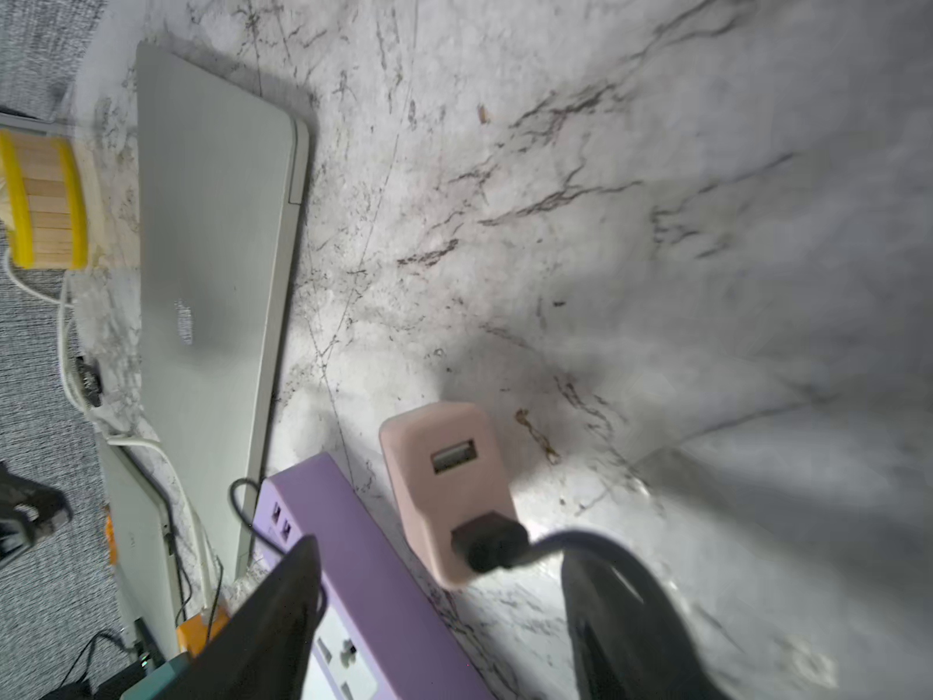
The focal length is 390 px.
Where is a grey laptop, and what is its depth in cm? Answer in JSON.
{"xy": [221, 147], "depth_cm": 20.7}
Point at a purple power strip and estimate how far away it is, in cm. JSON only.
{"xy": [381, 613], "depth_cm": 15.8}
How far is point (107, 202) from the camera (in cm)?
42.4
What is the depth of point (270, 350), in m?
0.208
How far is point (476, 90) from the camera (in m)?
0.121
